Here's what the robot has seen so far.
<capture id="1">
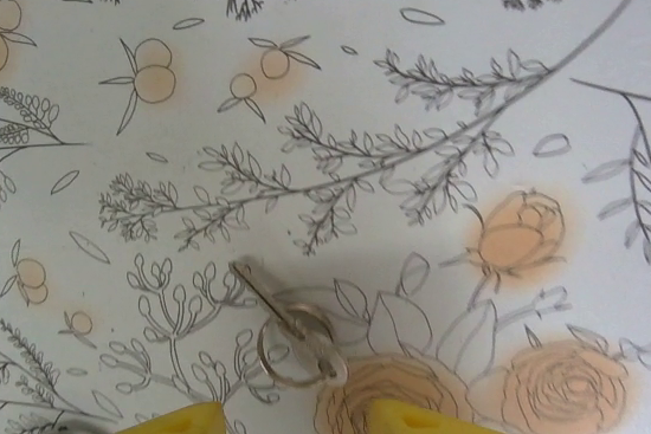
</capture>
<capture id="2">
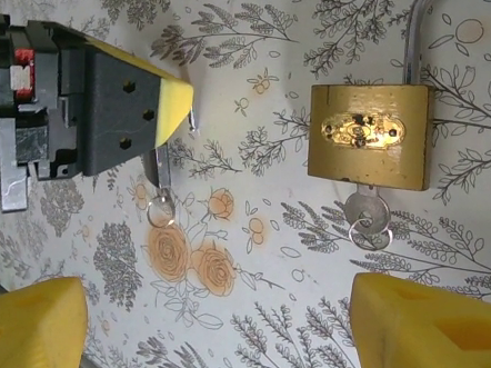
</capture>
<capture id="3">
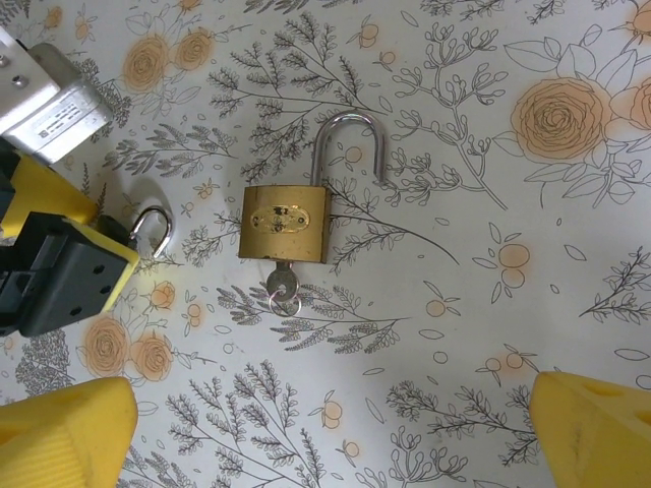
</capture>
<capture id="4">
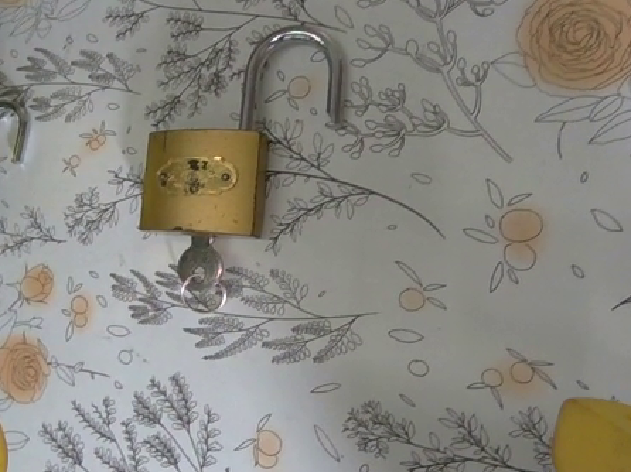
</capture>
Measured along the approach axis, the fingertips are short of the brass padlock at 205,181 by 0.120 metres.
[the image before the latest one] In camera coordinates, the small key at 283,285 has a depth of 0.213 metres.
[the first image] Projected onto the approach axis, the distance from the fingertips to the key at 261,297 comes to 0.032 metres.
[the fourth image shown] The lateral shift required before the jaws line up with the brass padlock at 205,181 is 0.025 metres left.
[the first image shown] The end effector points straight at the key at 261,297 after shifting 0.008 metres left and 0.010 metres up.
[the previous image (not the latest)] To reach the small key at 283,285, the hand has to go left.
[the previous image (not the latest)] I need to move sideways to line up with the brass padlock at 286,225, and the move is 0.022 metres left.
